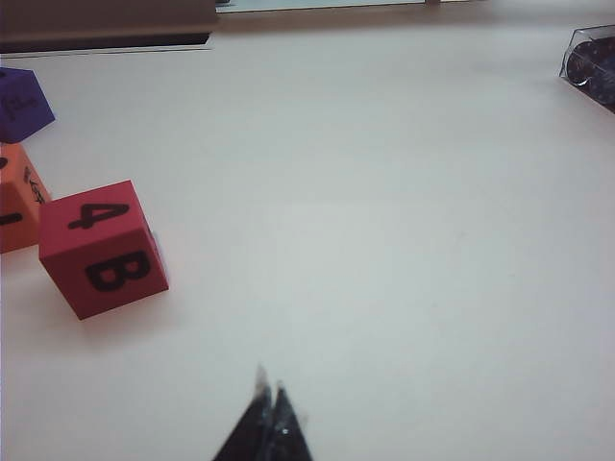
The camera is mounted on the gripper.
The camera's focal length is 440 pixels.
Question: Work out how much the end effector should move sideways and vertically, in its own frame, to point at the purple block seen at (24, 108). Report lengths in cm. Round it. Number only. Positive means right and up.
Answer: (-27, -4)

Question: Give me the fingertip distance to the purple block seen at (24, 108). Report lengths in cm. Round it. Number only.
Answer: 43

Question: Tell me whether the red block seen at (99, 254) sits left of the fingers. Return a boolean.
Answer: True

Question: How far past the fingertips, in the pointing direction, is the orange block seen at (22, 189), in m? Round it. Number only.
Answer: 0.19

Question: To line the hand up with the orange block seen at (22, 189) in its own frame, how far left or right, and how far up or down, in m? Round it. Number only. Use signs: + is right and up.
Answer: (-0.18, -0.04)

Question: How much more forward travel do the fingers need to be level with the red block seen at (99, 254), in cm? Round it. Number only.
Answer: 13

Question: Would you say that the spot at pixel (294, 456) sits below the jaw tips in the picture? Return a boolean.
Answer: True

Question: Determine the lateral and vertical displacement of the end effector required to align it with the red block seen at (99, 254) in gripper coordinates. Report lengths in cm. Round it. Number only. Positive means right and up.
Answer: (-11, -5)

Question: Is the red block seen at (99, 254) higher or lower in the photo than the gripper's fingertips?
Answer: Higher

